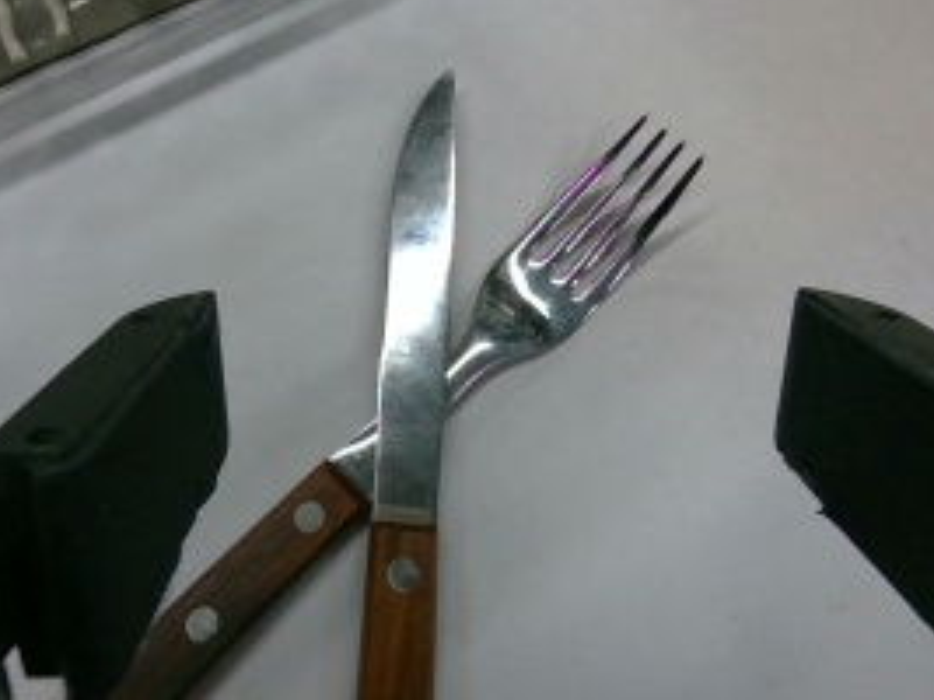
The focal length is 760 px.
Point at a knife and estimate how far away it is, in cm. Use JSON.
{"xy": [411, 348], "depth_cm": 16.7}
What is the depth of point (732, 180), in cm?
19.2
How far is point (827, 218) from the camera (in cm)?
19.0
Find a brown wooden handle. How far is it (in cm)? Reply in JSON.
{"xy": [215, 610], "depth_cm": 14.2}
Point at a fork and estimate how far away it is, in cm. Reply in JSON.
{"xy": [561, 271], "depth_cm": 17.9}
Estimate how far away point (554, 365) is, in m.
0.172
